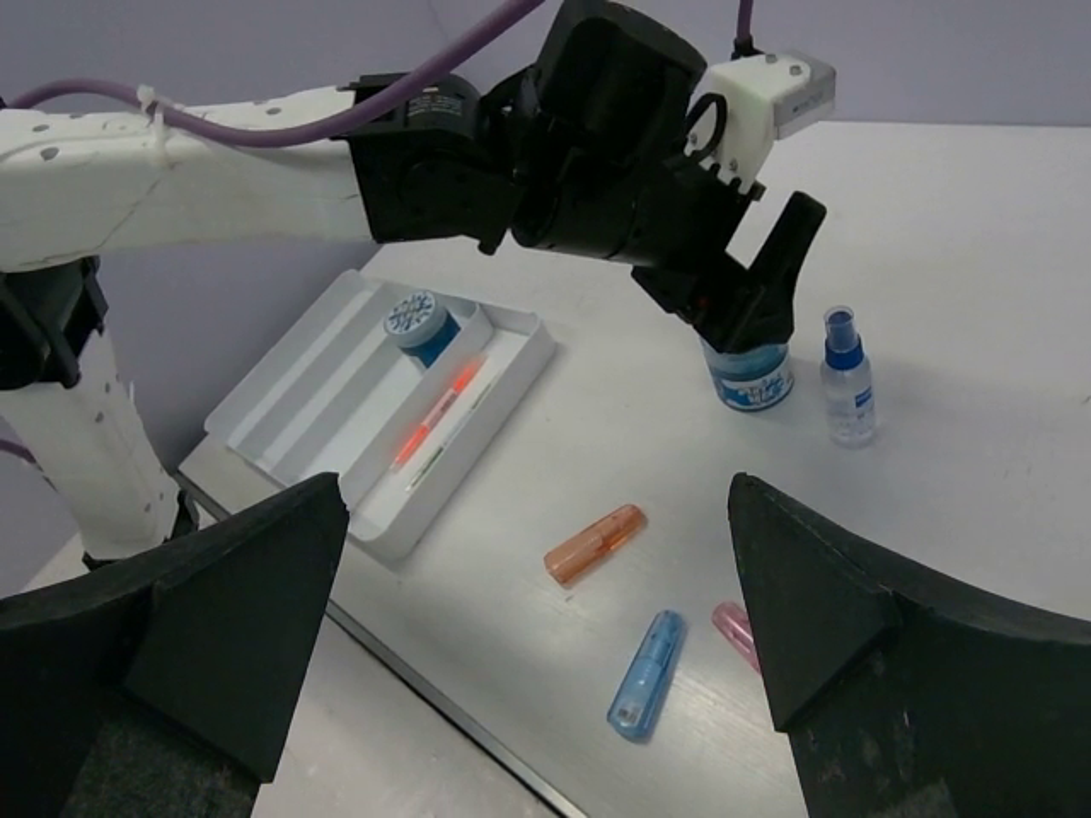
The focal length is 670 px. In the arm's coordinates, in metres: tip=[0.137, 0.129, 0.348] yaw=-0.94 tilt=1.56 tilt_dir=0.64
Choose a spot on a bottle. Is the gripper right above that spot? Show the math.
Bottle: pixel (846, 367)
Spot straight below the gripper: (776, 775)
Error right in the picture ≈ 0.098 m
Error up in the picture ≈ 0.211 m
Picture right, in the arm's axes = (cos(yaw), sin(yaw)) = (cos(-0.94), sin(-0.94)) = (0.590, -0.808)
Picture up, in the arm's axes = (-sin(yaw), cos(yaw)) = (0.808, 0.590)
Move = error right × picture right + error up × picture up = 0.098 × (0.590, -0.808) + 0.211 × (0.808, 0.590) = (0.228, 0.045) m
New position = tip + move = (0.137, 0.129) + (0.228, 0.045) = (0.365, 0.174) m
Distance to move = √(0.228² + 0.045²) = 0.232 m
Lined up (within 0.02 m)? 0.232 ≥ 0.02, so no
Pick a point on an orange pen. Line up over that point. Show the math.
Orange pen: pixel (616, 529)
Spot straight below the gripper: (776, 775)
Error right in the picture ≈ -0.087 m
Error up in the picture ≈ 0.174 m
Picture right, in the arm's axes = (cos(yaw), sin(yaw)) = (cos(-0.94), sin(-0.94)) = (0.590, -0.808)
Picture up, in the arm's axes = (-sin(yaw), cos(yaw)) = (0.808, 0.590)
Move = error right × picture right + error up × picture up = -0.087 × (0.590, -0.808) + 0.174 × (0.808, 0.590) = (0.089, 0.173) m
New position = tip + move = (0.137, 0.129) + (0.089, 0.173) = (0.226, 0.302) m
Distance to move = √(0.089² + 0.173²) = 0.195 m
Lined up already (within 0.02 m)? 0.195 ≥ 0.02, so no
